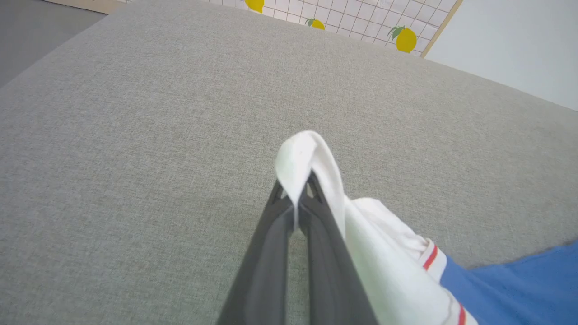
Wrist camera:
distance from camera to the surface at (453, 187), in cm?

21.0 cm.

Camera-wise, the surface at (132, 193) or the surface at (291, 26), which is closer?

The surface at (132, 193).

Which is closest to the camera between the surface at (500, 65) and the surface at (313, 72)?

The surface at (313, 72).

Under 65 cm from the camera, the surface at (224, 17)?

Yep.

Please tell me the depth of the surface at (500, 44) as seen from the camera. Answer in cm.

86.7 cm.

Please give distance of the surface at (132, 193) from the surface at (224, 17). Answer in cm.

28.2 cm.

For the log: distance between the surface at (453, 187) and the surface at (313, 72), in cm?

19.4 cm.

